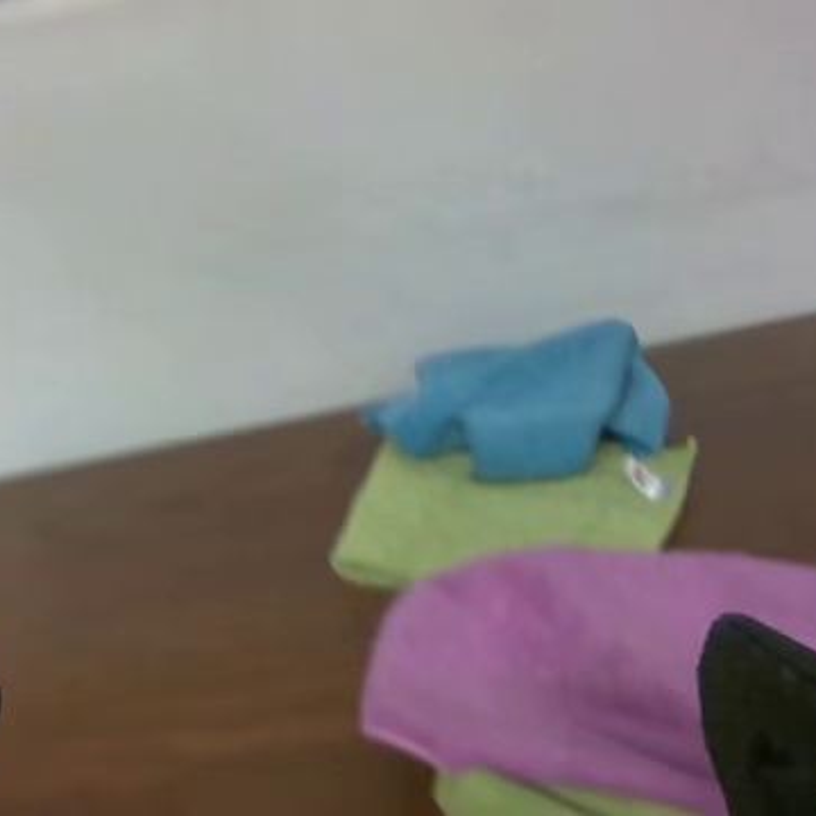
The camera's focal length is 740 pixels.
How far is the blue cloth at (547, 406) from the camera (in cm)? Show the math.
Physical span: about 19.7 cm
Edge pixels: (392, 437), (661, 384)
Span in the image = sqrt((661 - 392)^2 + (437 - 384)^2) = 274 px
Distance = focal length * physical span / span in the image = 740 * 19.7 / 274 = 53.2 cm
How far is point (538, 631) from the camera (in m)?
0.336
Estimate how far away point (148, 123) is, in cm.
57.7
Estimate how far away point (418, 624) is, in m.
0.351
